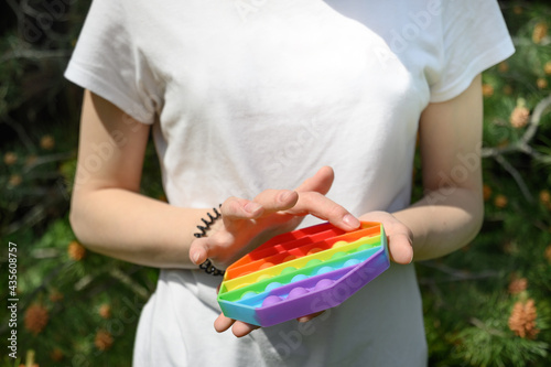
Prompt: Could you estimate how far the pine cone seen at (524, 320) is from the camera?
1. 46.0cm
2. 77.5cm
3. 130.6cm
Response: 2

Prompt: Give the range difference of the spot at pixel (1, 81) relative to the rainbow pop it toy seen at (302, 272).
1. 79.5cm
2. 39.7cm
Response: 2

Prompt: Of the spot at pixel (131, 243) and the spot at pixel (505, 109), which one is farther from the camera?
1. the spot at pixel (131, 243)
2. the spot at pixel (505, 109)
Response: 2

Prompt: what's the real distance the rainbow pop it toy seen at (302, 272) to the pine cone seen at (524, 320)
1. 35.6cm
2. 134.3cm
3. 18.4cm
4. 69.2cm
Response: 1

Prompt: Quick one: depth of the spot at pixel (463, 85)?
1. 15.9cm
2. 108.8cm
3. 57.3cm
4. 30.2cm
Response: 3

